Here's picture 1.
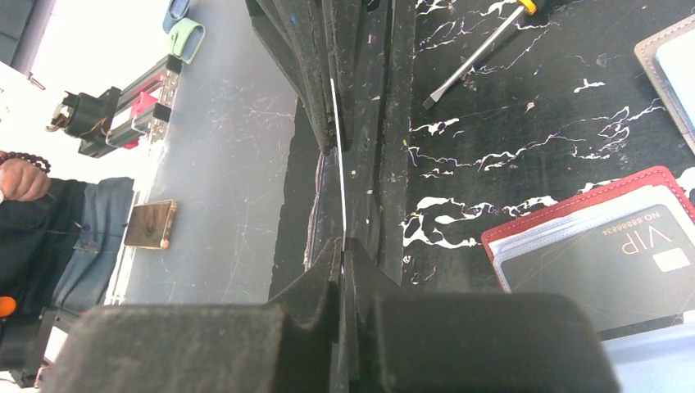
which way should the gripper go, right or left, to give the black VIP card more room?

Left.

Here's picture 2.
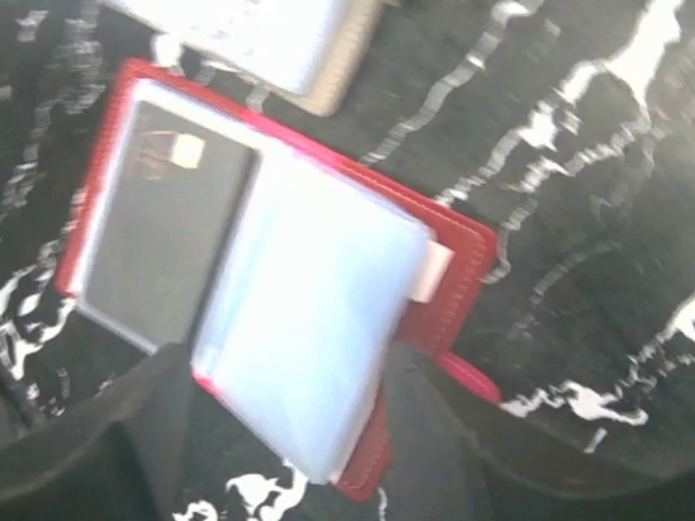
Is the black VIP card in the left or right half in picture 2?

Left.

